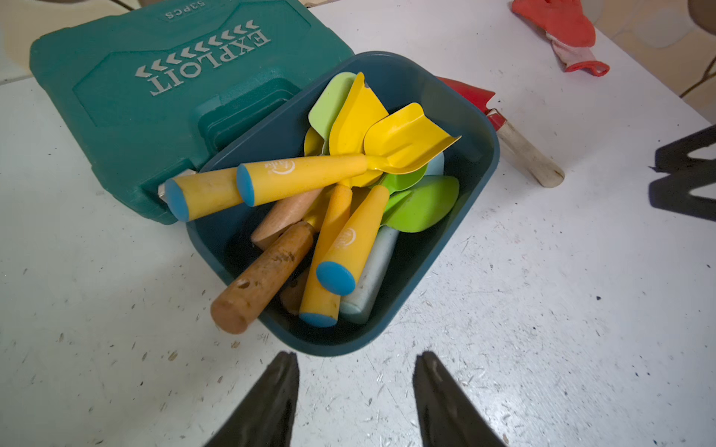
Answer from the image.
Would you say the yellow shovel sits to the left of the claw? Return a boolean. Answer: False
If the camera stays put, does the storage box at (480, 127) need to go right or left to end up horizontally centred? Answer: left
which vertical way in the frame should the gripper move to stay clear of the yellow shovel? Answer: down
